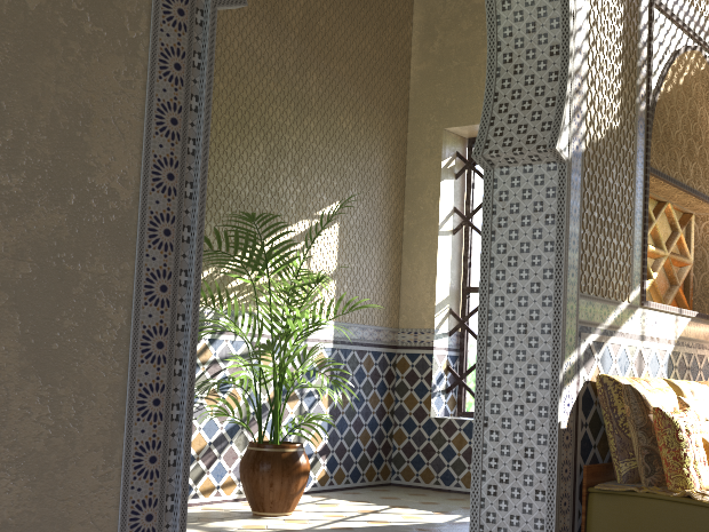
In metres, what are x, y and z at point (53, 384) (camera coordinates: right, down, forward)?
(-1.13, 0.45, 3.89)

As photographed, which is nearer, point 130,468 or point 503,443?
point 130,468

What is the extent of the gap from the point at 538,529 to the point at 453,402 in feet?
23.3

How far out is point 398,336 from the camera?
46.4 feet

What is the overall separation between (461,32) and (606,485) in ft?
27.7

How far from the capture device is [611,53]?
7.91 meters

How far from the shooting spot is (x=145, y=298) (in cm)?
424

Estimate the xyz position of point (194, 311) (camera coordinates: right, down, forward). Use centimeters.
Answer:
(-68, 20, 440)

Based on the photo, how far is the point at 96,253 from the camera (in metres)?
4.07

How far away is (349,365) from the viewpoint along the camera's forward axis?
1332cm

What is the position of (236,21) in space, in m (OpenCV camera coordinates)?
(-1.34, -2.80, 11.89)

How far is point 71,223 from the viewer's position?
398cm

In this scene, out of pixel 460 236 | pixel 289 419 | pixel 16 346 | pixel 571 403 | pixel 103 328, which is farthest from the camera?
pixel 460 236

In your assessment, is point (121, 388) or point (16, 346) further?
point (121, 388)

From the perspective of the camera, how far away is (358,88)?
13.6 meters

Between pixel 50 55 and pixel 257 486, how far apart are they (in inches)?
284

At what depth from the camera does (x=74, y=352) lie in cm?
397

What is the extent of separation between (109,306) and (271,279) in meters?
7.76

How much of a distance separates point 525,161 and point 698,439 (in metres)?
2.41

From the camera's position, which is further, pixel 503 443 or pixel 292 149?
pixel 292 149

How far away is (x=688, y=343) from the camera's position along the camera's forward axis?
9.15m

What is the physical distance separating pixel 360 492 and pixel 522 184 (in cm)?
670

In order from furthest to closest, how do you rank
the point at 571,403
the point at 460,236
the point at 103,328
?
the point at 460,236, the point at 571,403, the point at 103,328
